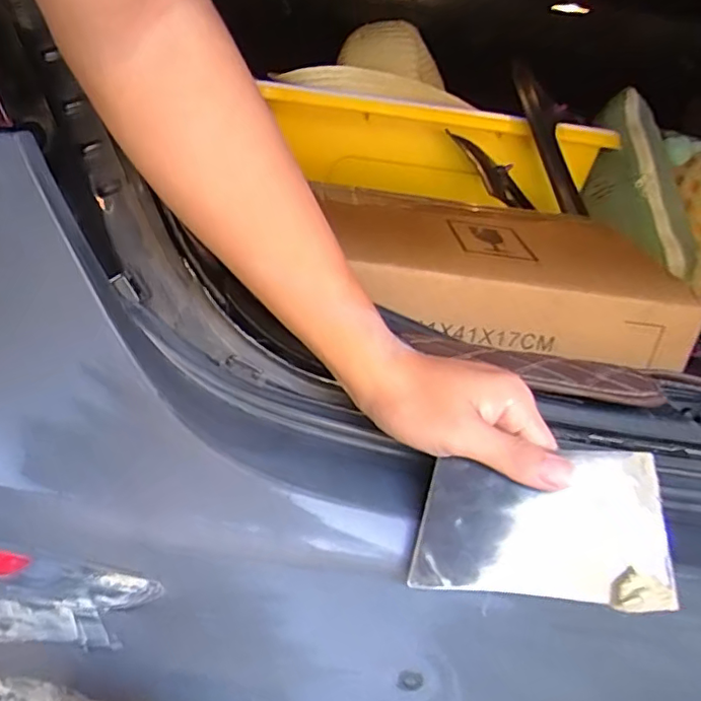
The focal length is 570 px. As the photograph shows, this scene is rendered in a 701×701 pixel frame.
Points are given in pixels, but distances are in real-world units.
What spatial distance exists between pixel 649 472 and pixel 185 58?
0.324m

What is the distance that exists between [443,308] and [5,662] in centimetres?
43.5

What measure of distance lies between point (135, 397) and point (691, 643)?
13.94 inches

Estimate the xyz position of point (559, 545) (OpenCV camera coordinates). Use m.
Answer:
(0.107, 0.101, 0.319)

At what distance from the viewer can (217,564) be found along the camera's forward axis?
330 mm

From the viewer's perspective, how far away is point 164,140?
11.29 inches

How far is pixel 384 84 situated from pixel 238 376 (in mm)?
602

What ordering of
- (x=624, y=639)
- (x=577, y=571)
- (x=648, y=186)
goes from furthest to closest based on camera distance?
(x=648, y=186) > (x=624, y=639) > (x=577, y=571)

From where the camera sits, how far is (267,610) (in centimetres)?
33.4

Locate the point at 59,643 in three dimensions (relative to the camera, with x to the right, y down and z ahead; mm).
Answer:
(-181, 181, 346)

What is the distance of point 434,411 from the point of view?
330 mm

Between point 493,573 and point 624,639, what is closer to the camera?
point 493,573

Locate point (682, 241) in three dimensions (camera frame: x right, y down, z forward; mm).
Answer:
(487, -164, 894)

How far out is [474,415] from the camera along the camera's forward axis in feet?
1.075

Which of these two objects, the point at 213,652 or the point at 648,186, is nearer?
the point at 213,652

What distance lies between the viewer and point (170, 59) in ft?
0.878

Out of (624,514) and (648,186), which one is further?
(648,186)

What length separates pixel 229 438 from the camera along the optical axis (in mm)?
352

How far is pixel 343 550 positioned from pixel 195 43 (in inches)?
11.23

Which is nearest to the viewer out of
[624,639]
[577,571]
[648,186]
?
[577,571]

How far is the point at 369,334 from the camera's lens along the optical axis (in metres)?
0.340

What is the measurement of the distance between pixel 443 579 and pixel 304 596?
0.257 ft

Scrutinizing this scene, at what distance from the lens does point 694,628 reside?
35.8 centimetres
